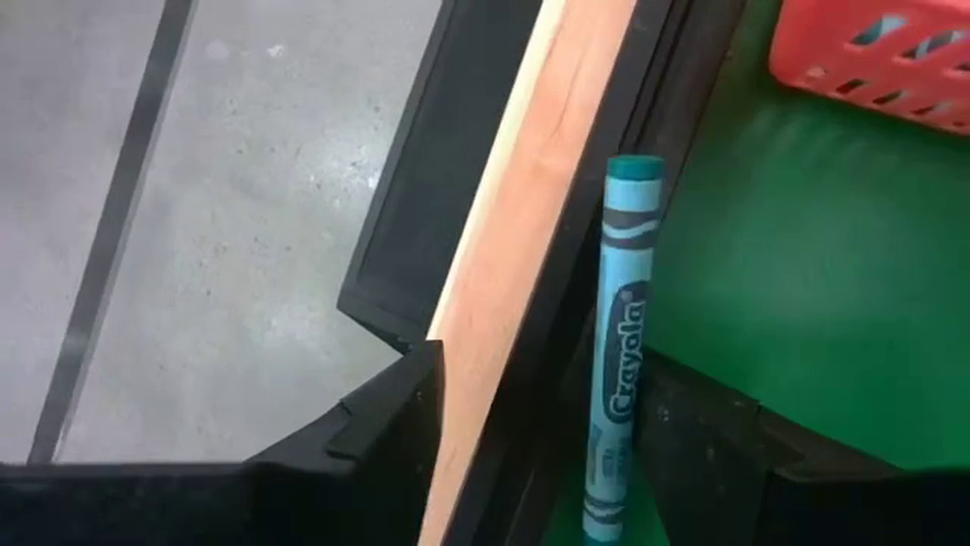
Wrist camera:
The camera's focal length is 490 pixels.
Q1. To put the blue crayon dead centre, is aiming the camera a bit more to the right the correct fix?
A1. yes

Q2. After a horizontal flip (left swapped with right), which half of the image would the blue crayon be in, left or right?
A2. left

